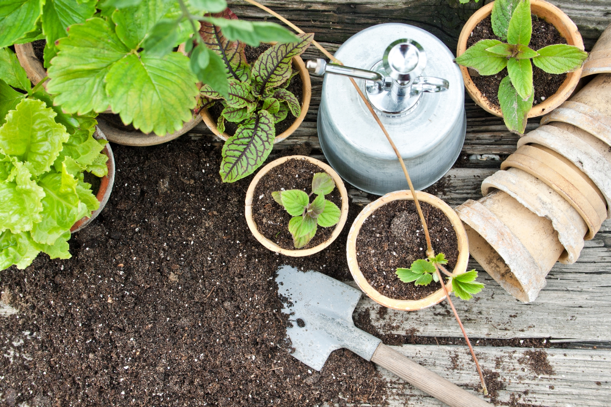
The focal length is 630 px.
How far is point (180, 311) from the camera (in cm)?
67.7
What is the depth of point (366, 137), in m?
0.60
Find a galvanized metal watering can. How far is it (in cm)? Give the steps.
Location: (399, 105)
Edges: (387, 192), (396, 23)
Size in the image = √((396 - 387)² + (192 - 23)²) = 169 px
Actual size ≈ 16.1 cm
Depth = focal length × actual size / size in the image = 630 × 16.1 / 169 = 60.0 cm
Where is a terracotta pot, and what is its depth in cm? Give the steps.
Location: (102, 124)
Edges: (14, 49), (172, 139)
Size in the image = √((172 - 14)² + (139 - 49)²) = 182 px
Actual size ≈ 18.9 cm
Depth = focal length × actual size / size in the image = 630 × 18.9 / 182 = 65.4 cm
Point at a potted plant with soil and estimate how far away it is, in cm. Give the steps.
Location: (254, 98)
Edges: (240, 177), (263, 44)
Size in the image = √((263 - 240)² + (177 - 44)²) = 135 px
Actual size ≈ 12.7 cm
Depth = focal length × actual size / size in the image = 630 × 12.7 / 135 = 59.3 cm
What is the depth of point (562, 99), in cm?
61.8
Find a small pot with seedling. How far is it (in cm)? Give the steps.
Location: (296, 205)
Edges: (246, 216), (346, 195)
Size in the image = √((346 - 246)² + (216 - 195)²) = 102 px
Actual size ≈ 10.4 cm
Depth = focal length × actual size / size in the image = 630 × 10.4 / 102 = 64.2 cm
